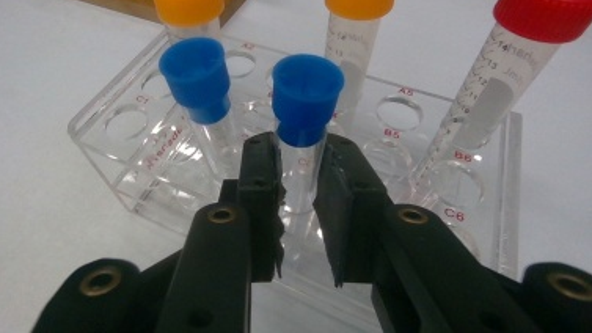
| width of the blue screw cap at pixel (193, 66) in scene | 1.4 centimetres |
| 3D dist the blue-capped tube at pixel (308, 80) to the blue screw cap at pixel (193, 66) | 2.8 centimetres |
| depth reading for the blue screw cap at pixel (193, 66) | 7.8 centimetres |
